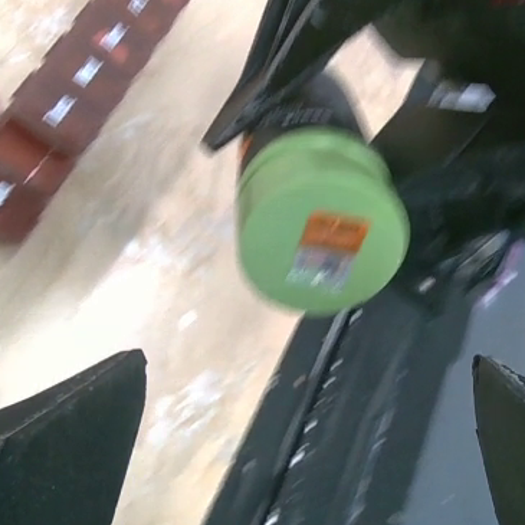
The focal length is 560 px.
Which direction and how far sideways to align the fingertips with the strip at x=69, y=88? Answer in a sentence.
To be in line with the strip at x=69, y=88, the fingertips should slide 12.6cm left.
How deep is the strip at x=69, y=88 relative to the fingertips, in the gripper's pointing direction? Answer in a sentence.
For the fingertips to be even with the strip at x=69, y=88, the arm must advance 17.7cm.
